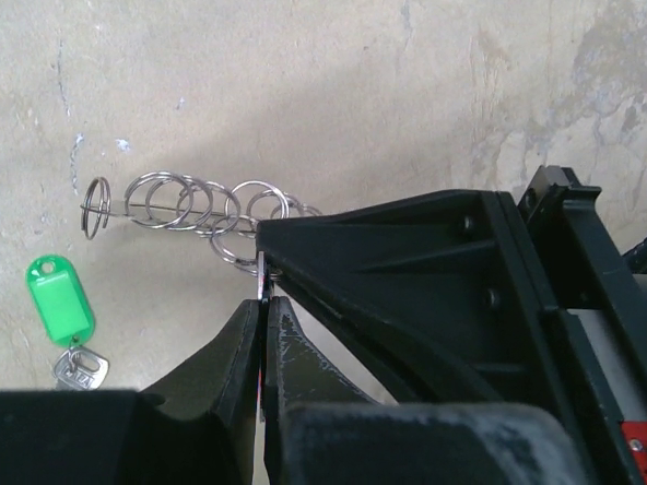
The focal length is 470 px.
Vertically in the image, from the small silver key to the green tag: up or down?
up
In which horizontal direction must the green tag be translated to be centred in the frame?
right
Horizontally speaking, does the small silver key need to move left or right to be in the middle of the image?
right
